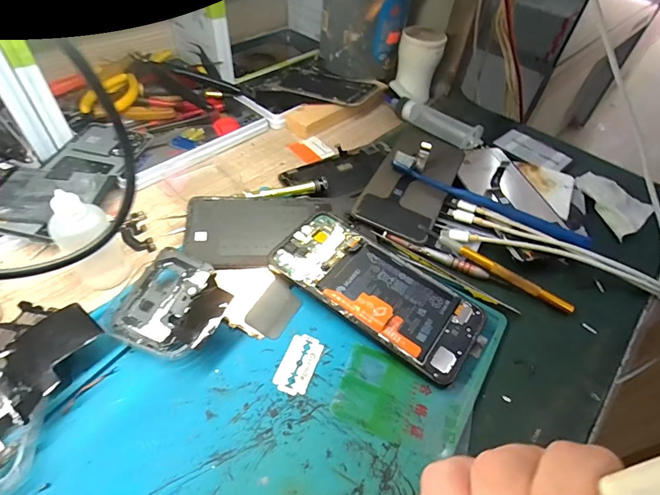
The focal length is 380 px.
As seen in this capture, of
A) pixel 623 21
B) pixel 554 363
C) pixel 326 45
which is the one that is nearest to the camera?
pixel 554 363

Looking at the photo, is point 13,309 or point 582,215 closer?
point 13,309

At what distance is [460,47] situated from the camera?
474 millimetres

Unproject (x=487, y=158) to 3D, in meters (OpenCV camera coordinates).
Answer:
(0.171, -0.097, 0.414)

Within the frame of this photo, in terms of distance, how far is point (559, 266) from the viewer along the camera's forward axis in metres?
0.32

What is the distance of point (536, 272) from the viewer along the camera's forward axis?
0.32 meters

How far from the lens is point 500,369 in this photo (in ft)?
0.88

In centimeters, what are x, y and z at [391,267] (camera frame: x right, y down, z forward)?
(4.9, 1.6, 30.2)

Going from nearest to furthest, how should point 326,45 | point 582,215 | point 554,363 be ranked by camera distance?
point 554,363 < point 582,215 < point 326,45

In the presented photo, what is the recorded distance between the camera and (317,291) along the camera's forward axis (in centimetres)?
28.5

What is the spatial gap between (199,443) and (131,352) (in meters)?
0.08

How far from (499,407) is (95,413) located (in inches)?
10.09

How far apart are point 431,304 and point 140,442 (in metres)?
0.21

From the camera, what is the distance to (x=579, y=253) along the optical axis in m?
0.32

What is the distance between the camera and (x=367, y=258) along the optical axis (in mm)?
307

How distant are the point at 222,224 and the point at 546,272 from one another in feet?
0.90

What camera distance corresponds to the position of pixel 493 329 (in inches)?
11.24

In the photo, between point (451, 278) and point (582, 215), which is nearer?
point (451, 278)

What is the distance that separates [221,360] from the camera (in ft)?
0.84

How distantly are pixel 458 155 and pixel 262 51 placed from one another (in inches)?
14.07

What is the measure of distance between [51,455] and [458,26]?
1.808 feet

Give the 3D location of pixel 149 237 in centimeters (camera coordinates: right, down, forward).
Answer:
(-15.7, -0.8, 33.0)

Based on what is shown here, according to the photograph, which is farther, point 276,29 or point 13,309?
point 276,29
